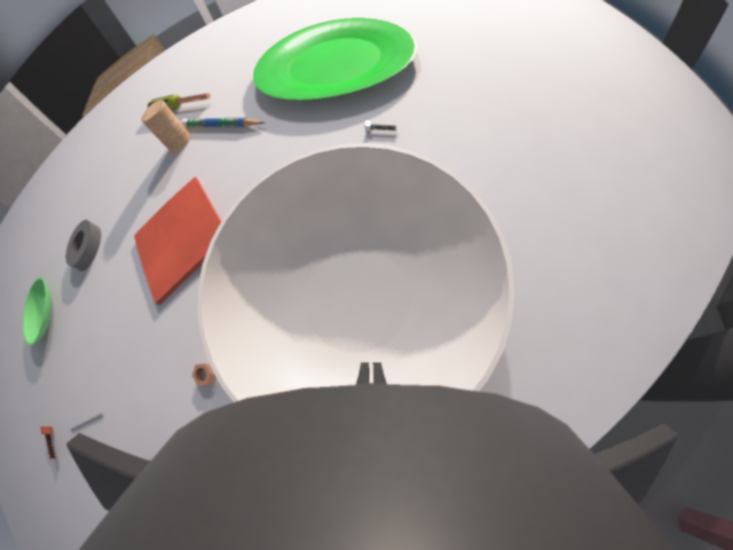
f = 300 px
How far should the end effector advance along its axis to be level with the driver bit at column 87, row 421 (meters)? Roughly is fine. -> Around 0.06 m
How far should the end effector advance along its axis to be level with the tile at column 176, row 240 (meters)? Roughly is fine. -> Around 0.13 m
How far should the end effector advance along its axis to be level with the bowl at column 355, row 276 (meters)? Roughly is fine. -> Around 0.10 m
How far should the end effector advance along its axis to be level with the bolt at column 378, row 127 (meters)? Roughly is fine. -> Around 0.16 m
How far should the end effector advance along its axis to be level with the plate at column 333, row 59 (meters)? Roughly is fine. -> Around 0.23 m
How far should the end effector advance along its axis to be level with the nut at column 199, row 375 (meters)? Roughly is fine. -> Around 0.08 m
